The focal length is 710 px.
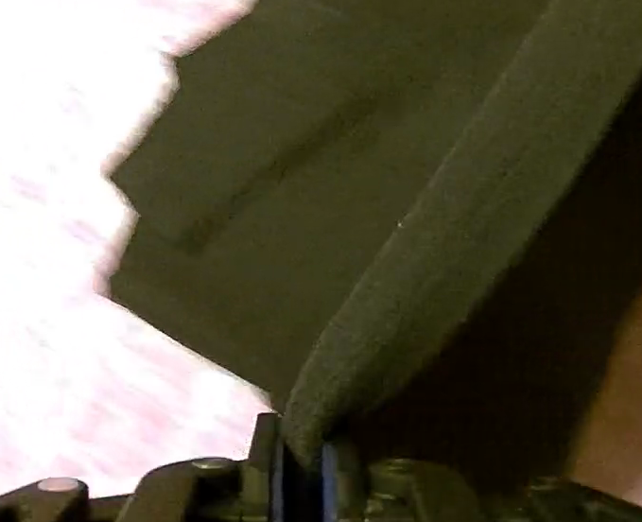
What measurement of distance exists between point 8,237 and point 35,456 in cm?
19.1

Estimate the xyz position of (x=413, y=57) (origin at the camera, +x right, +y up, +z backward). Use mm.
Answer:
(64, 141, -474)

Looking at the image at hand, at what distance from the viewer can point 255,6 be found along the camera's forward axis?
551 millimetres

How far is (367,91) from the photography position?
47.6 centimetres

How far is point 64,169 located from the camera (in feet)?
1.850

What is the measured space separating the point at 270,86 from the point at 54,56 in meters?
0.256

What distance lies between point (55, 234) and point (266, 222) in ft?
0.636

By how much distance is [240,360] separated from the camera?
444mm

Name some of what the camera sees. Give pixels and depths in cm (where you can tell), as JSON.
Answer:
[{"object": "bed", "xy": [18, 341], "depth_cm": 51.8}, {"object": "dark garment", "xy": [510, 190]}]

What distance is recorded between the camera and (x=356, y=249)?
43.5 centimetres

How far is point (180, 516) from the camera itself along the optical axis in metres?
0.089

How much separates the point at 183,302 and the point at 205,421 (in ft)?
0.271

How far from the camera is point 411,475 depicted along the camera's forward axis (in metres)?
0.108

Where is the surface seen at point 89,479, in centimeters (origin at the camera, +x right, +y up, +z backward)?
(-16.0, -15.0, -45.5)

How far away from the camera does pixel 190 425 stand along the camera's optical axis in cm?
44.5
